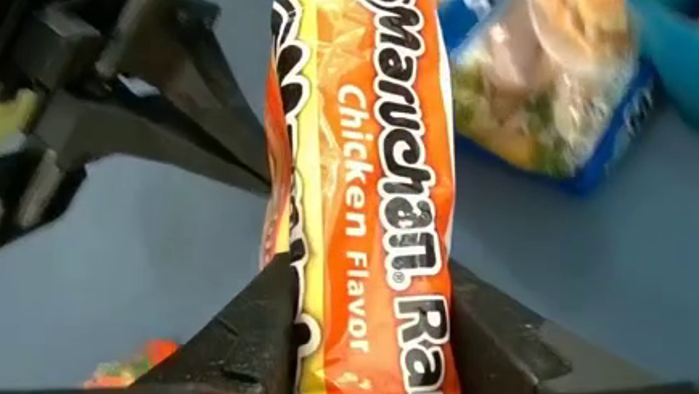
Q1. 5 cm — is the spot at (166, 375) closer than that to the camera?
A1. no

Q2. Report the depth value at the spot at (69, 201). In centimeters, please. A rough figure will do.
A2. About 23 cm.

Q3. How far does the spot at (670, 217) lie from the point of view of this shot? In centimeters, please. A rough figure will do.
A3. That's 15 cm.

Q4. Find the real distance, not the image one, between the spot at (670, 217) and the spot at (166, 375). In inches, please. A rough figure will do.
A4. Approximately 6 in.

